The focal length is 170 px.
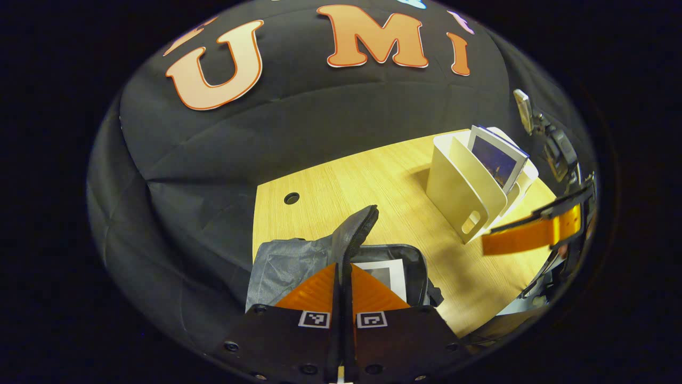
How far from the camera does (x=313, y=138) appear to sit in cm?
56.8

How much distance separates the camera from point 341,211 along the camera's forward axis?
1.643 ft

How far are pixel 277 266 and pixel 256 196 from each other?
379 millimetres

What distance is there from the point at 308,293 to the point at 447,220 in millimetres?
448

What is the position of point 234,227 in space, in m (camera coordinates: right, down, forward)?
(-0.495, 0.166, 0.679)

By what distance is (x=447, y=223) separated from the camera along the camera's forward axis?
398 mm

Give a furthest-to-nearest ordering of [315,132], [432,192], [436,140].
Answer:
[315,132] > [432,192] > [436,140]

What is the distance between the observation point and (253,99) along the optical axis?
37.7cm

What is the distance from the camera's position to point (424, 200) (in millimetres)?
468

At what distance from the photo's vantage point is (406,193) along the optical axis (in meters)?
0.501

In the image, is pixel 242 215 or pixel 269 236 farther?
pixel 242 215

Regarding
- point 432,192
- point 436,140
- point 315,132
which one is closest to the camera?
point 436,140

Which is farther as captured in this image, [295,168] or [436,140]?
[295,168]

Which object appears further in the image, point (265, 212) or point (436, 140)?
point (265, 212)

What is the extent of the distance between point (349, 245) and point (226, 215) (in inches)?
28.69

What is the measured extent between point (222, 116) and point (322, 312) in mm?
584

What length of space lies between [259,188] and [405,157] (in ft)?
2.009

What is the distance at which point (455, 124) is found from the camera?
2.194ft

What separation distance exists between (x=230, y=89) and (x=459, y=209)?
2.313ft

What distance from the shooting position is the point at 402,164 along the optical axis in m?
0.599

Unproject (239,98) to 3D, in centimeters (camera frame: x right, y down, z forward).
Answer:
(-29.2, -32.4, 35.4)

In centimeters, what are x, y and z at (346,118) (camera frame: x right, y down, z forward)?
(2.5, -30.6, 53.6)

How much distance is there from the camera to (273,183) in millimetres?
655
